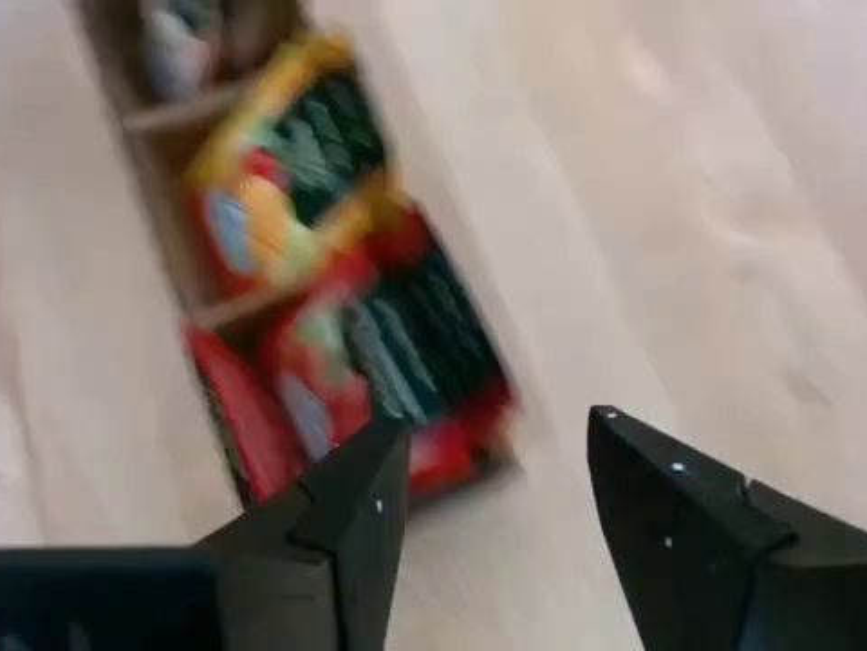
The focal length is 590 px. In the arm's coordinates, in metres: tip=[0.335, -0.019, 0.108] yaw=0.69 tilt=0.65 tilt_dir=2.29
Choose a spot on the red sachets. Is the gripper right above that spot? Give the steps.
Red sachets: pixel (387, 369)
Spot straight below the gripper: (479, 467)
Error right in the image ~ -0.028 m
Error up in the image ~ 0.024 m
Image right, in the arm's axes = (cos(yaw), sin(yaw)) = (cos(0.69), sin(0.69)) = (0.771, 0.637)
Image up, in the arm's axes = (-sin(yaw), cos(yaw)) = (-0.637, 0.771)
Move = error right * image right + error up * image up = -0.028 * (0.771, 0.637) + 0.024 * (-0.637, 0.771) = (-0.037, 0.001) m
New position = tip + move = (0.335, -0.019) + (-0.037, 0.001) = (0.298, -0.018) m
Length of the move = sqrt((-0.037)**2 + 0.001**2) = 0.037 m
Lined up (within 0.02 m)? 0.037 >= 0.02, so no
